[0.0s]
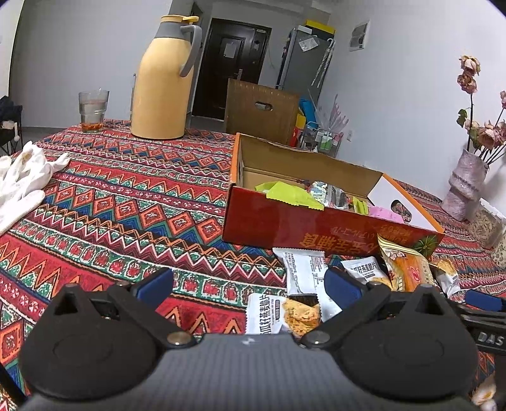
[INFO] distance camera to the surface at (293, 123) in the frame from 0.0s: 118 centimetres
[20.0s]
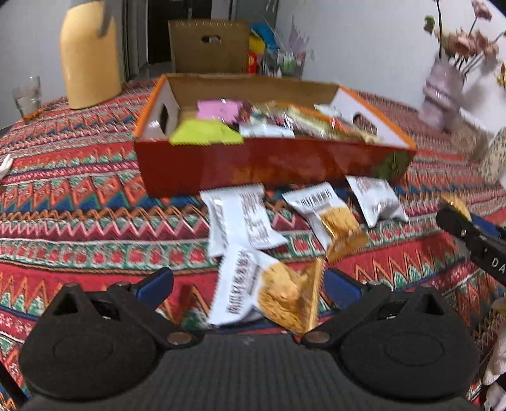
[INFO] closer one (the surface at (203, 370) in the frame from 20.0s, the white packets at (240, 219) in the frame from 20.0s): the surface at (203, 370) in the frame from 20.0s
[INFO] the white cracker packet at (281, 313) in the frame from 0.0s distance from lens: 16 centimetres
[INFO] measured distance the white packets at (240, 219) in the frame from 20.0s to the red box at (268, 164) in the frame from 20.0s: 6 centimetres
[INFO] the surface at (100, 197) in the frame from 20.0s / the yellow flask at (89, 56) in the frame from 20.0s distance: 36 centimetres
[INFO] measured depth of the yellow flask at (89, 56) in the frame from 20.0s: 32 centimetres
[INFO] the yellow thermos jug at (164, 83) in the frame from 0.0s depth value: 45 centimetres
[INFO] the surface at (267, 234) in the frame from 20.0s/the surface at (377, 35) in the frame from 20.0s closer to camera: the surface at (267, 234) in the frame from 20.0s
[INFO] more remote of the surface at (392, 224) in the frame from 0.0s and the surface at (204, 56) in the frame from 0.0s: the surface at (204, 56) in the frame from 0.0s
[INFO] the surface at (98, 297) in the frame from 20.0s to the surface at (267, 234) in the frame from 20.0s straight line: 14 centimetres
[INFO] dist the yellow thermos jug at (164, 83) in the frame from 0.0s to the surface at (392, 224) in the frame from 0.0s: 51 centimetres
